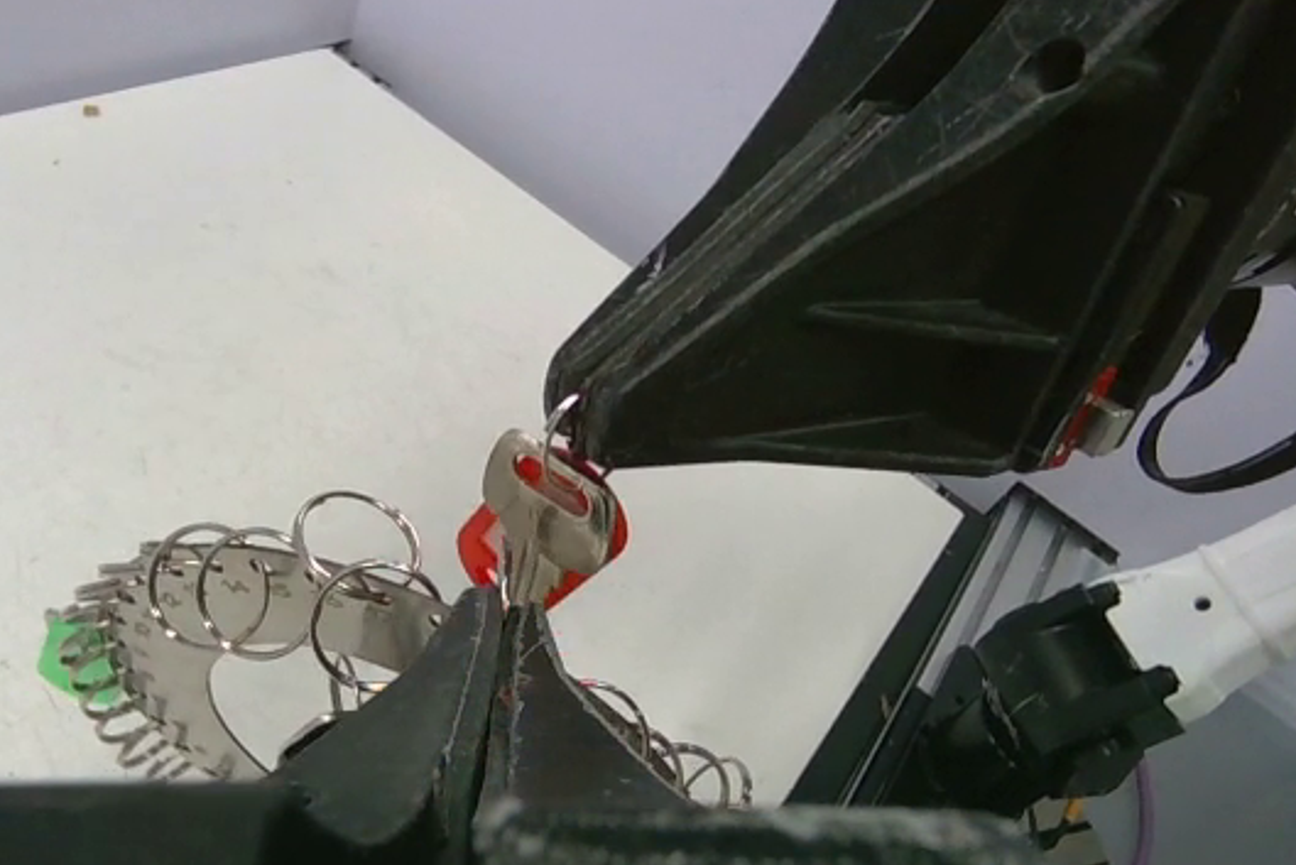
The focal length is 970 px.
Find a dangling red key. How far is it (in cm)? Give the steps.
Pixel: (547, 518)
Endpoints: (484, 503), (609, 561)
Size in the image = √((609 − 484)² + (561 − 503)²) = 138 px
Physical size ≈ 2.3 cm
Distance from the camera = focal length × physical size / size in the image = 970 × 2.3 / 138 = 16.2 cm
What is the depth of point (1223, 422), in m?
0.66
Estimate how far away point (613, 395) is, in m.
0.14
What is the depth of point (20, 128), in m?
0.67
